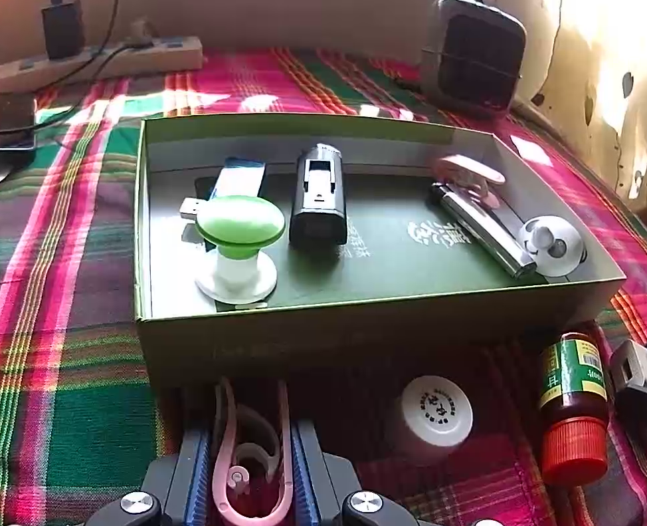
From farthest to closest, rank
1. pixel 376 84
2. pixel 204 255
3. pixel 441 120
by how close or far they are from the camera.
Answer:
pixel 376 84, pixel 441 120, pixel 204 255

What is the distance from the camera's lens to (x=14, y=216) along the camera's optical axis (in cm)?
17.9

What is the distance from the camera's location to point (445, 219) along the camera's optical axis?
241 millimetres

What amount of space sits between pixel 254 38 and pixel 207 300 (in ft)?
1.582

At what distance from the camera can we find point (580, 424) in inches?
4.72

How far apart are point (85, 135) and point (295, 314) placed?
0.237m

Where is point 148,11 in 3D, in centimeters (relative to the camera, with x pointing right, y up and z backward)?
(-21.0, 34.7, -43.9)

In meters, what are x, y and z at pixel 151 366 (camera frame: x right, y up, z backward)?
(-0.052, -0.031, -0.115)

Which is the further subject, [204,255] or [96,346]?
[204,255]

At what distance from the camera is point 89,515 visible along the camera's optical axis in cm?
8.9

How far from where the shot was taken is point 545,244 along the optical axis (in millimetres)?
215

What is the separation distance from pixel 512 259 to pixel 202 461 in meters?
0.190

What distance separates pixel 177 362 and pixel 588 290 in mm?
190

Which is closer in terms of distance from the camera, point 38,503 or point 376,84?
point 38,503

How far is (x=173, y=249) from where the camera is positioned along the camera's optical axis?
17.6 cm

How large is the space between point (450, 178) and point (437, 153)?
0.027 m

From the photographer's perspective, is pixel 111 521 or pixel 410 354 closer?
pixel 111 521

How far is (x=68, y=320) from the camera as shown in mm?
139

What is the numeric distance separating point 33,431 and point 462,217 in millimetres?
239

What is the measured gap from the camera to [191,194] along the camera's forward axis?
21.0 centimetres

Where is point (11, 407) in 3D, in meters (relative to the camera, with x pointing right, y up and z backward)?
(-0.108, -0.049, -0.106)

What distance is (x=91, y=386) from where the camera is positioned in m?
0.121

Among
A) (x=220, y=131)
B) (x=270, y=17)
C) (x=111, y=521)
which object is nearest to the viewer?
(x=111, y=521)
